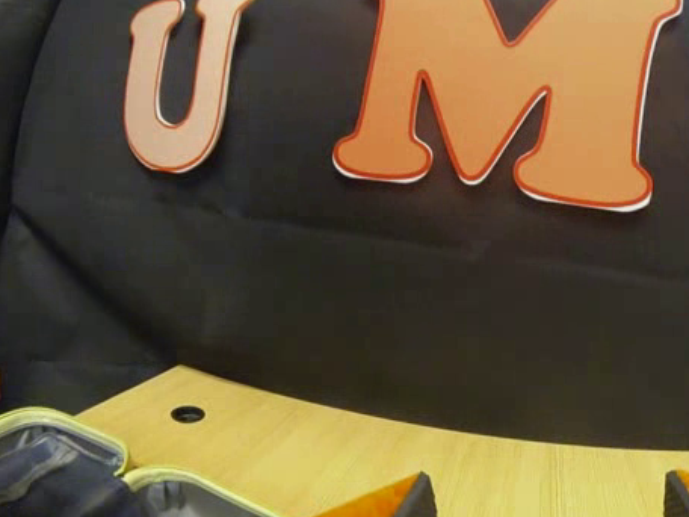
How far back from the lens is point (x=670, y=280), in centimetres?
approximately 43 centimetres

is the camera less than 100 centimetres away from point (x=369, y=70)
yes

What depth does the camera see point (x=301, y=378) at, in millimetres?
approximately 694 millimetres

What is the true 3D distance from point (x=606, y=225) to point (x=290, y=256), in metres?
approximately 0.38 metres

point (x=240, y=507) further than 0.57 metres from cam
no

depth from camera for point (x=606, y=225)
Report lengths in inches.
approximately 18 inches

